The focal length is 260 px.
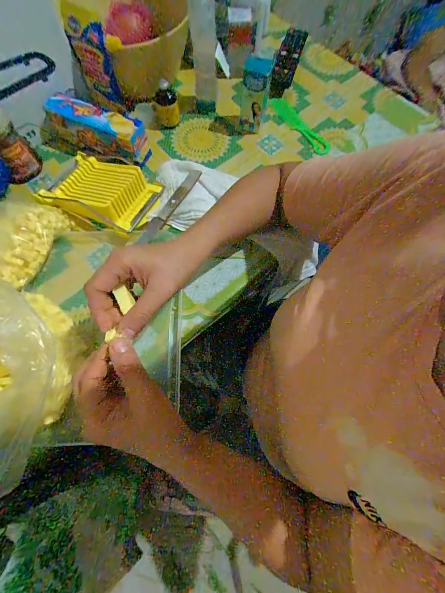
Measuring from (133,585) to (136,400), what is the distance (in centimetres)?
37.4

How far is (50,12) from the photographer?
40.7cm

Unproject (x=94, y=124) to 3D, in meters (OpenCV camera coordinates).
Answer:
(-0.214, -0.288, 0.443)

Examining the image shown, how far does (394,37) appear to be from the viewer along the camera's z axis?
74.1cm

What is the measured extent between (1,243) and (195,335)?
311 millimetres

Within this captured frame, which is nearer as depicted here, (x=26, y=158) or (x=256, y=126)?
(x=26, y=158)

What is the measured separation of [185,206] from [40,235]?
222mm

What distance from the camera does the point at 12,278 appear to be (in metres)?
0.372

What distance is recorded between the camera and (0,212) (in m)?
0.396

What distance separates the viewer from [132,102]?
19.65 inches

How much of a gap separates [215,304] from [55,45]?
1.637 ft

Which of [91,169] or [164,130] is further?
[164,130]

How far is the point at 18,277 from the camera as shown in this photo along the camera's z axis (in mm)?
377

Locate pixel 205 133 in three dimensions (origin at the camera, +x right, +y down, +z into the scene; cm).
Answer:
(-3.4, -32.6, 53.0)

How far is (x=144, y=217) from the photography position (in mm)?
435

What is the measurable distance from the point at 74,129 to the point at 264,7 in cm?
53.3

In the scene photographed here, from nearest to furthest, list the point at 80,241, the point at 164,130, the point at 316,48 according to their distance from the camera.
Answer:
1. the point at 80,241
2. the point at 164,130
3. the point at 316,48

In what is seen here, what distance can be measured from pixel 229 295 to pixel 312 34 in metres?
0.661

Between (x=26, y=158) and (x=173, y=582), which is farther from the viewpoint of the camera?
(x=173, y=582)

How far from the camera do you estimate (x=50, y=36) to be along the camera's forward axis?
425mm

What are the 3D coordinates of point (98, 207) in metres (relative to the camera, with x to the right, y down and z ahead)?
(-0.192, -0.137, 0.409)

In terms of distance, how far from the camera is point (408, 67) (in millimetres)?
860

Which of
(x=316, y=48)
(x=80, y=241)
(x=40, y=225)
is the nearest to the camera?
(x=40, y=225)
